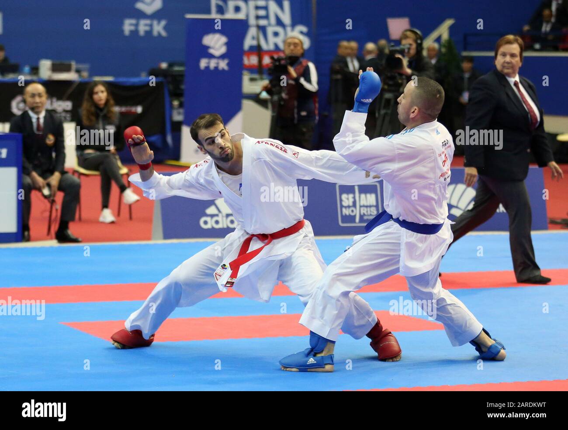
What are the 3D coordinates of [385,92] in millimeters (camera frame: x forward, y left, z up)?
(22042, -1485, 1803)

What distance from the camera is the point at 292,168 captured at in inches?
350

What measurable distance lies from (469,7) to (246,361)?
2911cm

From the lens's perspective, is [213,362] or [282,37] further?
[282,37]

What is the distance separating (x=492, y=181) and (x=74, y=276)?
3836 millimetres

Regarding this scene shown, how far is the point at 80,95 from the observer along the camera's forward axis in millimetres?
27705

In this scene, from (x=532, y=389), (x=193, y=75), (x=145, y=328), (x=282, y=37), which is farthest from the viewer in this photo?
(x=282, y=37)

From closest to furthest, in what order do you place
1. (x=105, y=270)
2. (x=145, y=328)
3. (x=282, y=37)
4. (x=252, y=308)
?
(x=145, y=328) < (x=252, y=308) < (x=105, y=270) < (x=282, y=37)

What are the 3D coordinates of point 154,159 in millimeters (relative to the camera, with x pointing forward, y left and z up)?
(30100, 2589, 1121)

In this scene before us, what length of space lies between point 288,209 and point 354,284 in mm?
923

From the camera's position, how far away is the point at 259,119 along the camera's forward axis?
30100 millimetres

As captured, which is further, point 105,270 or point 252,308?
point 105,270

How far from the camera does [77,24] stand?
3312 cm

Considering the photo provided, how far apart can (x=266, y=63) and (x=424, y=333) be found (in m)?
22.3

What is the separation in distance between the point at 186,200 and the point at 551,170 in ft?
18.3

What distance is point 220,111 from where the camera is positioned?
24.4m

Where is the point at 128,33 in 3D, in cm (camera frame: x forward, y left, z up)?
(3364, 348, 407)

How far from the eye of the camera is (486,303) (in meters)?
11.8

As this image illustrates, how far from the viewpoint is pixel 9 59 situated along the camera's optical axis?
32.8 meters

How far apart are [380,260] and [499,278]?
212 inches

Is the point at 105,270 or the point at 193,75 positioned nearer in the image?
the point at 105,270

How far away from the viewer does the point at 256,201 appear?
8903 millimetres

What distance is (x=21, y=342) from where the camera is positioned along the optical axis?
31.3 feet
